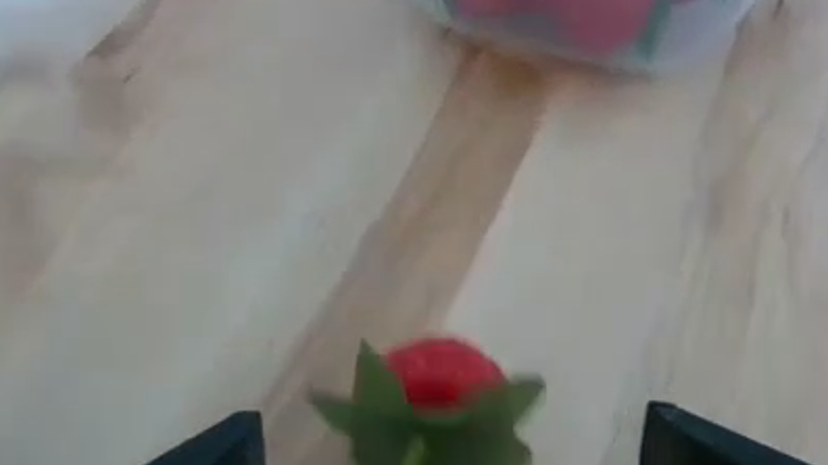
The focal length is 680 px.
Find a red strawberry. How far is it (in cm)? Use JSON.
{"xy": [430, 397], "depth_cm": 12.6}
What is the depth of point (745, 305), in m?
0.17
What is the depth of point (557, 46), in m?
0.19
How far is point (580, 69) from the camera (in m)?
0.20
